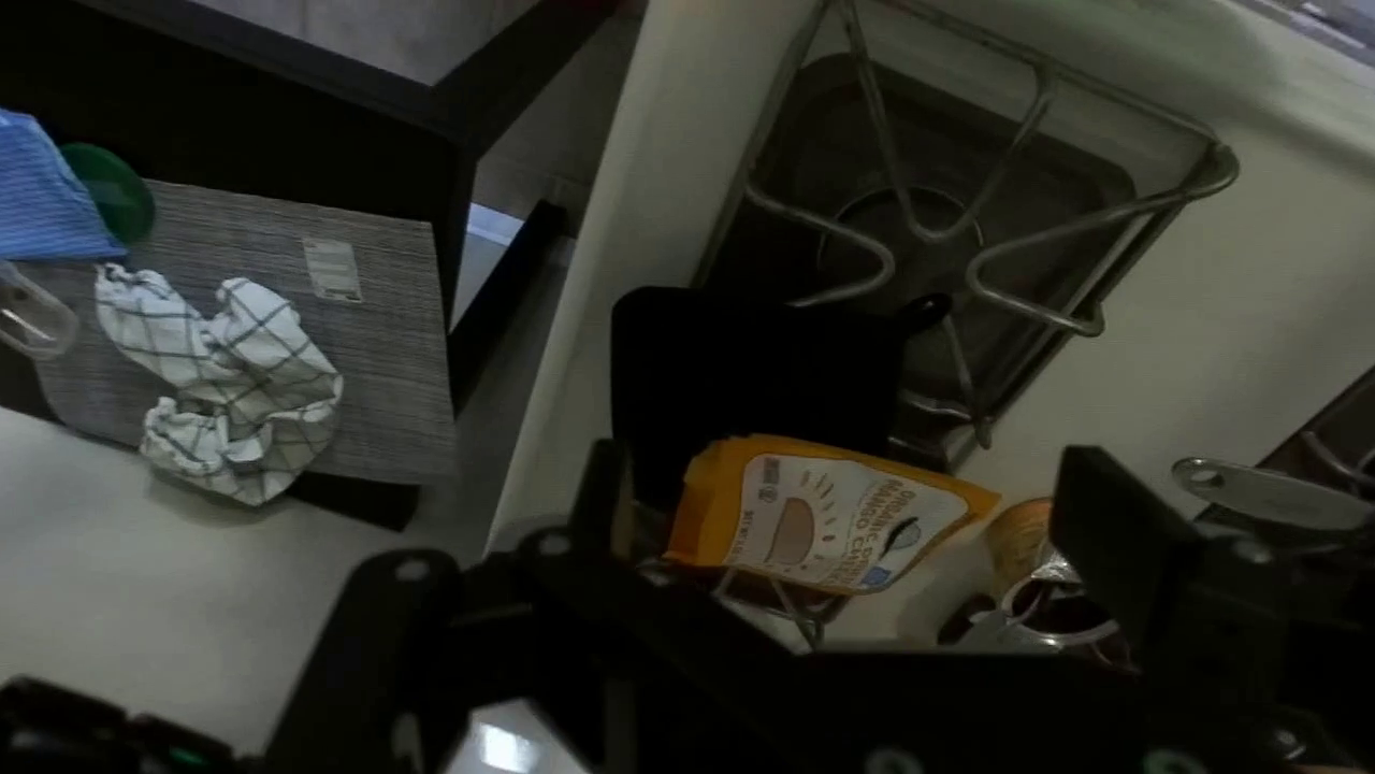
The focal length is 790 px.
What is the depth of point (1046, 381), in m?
0.48
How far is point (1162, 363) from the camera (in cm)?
47.0
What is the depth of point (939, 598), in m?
0.62
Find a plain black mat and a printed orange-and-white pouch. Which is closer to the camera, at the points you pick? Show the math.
Plain black mat: pixel (753, 371), depth: about 45.3 cm
Printed orange-and-white pouch: pixel (822, 516), depth: about 51.1 cm
Depths: 45.3 < 51.1
Closer: plain black mat
